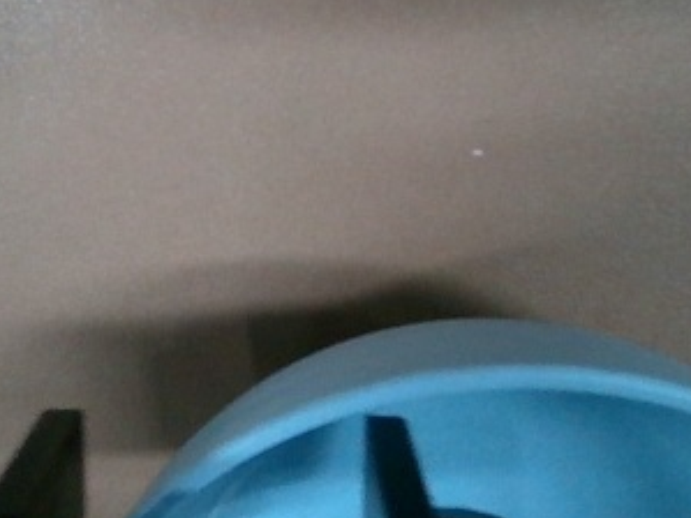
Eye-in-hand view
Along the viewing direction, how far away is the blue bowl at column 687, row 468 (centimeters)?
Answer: approx. 16.2 cm
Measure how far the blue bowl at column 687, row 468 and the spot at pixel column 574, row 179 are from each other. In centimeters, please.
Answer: approx. 5.3 cm
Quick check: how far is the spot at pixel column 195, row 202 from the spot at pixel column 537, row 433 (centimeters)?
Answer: approx. 7.5 cm
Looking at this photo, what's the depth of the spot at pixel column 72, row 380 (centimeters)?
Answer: approx. 17.5 cm
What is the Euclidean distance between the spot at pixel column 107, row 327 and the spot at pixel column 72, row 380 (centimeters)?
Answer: approx. 1.4 cm
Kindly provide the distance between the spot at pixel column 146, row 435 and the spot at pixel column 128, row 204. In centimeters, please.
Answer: approx. 4.8 cm
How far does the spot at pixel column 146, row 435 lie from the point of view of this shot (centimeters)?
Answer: approx. 18.1 cm
